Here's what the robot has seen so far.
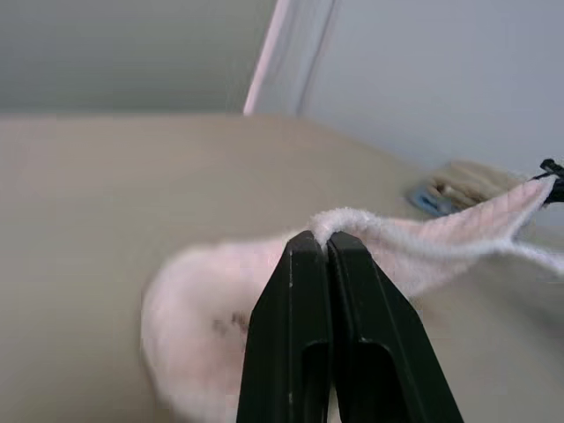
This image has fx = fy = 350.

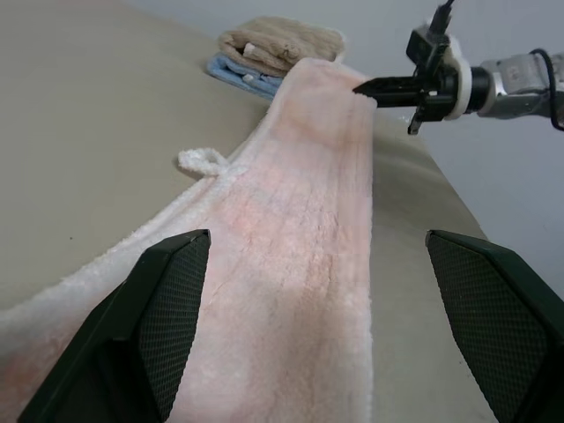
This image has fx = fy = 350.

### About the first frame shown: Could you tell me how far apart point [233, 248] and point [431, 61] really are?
About 0.773 m, straight-line.

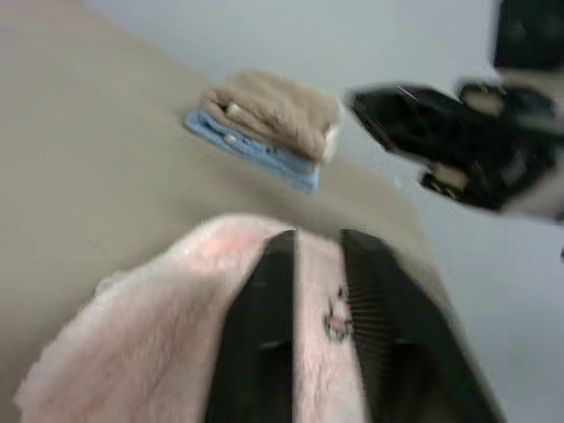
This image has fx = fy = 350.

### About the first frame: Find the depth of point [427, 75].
0.814 m.

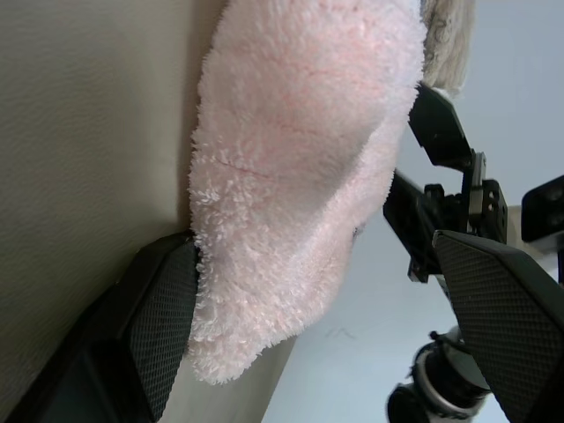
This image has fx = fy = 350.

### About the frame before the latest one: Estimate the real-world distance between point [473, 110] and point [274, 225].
Close to 0.139 m.

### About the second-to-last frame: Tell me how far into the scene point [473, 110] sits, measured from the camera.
I'd say 0.175 m.

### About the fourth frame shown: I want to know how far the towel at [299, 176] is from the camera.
Roughly 0.080 m.

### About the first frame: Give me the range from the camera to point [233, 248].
About 0.258 m from the camera.

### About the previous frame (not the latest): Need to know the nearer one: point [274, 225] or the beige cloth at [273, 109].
Should be point [274, 225].

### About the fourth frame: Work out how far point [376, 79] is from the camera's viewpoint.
I'd estimate 0.079 m.

